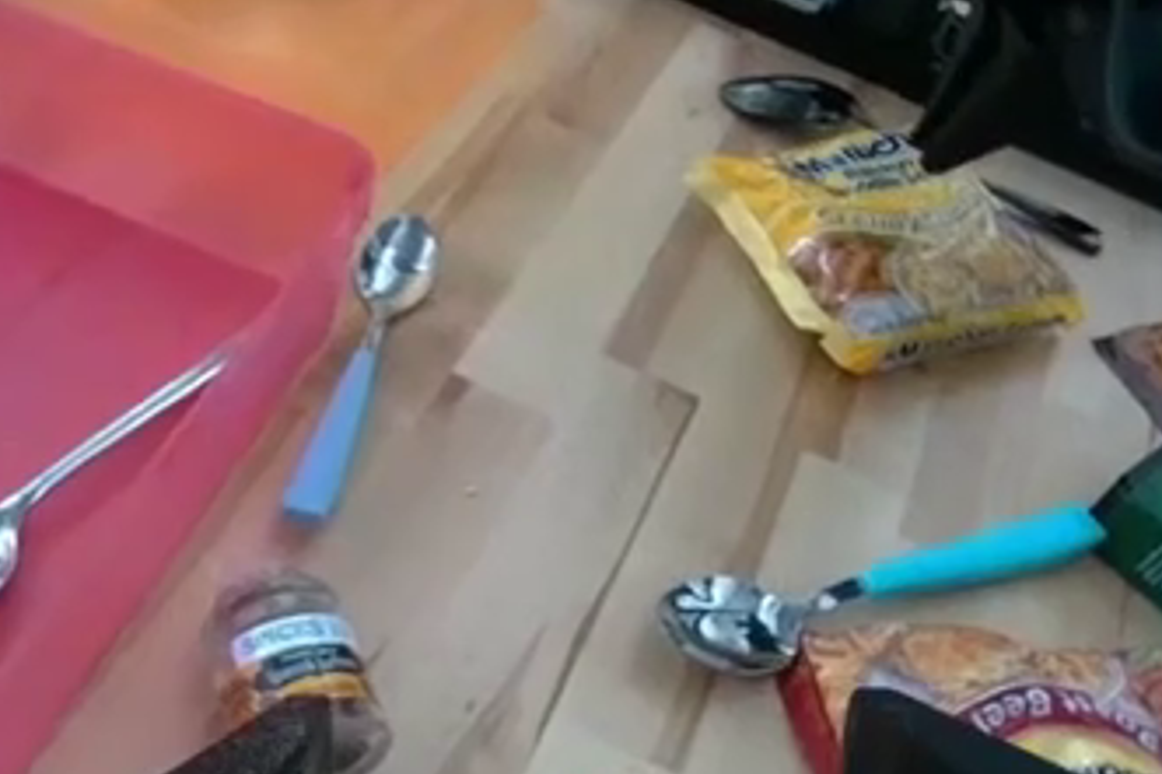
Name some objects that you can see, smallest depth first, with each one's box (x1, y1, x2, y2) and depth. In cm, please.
1. metal spoon: [658, 508, 1102, 676]; 36.0 cm
2. metal spoon: [284, 214, 438, 522]; 43.5 cm
3. snack bag: [686, 130, 1082, 375]; 45.7 cm
4. black spoon: [721, 74, 1102, 256]; 56.6 cm

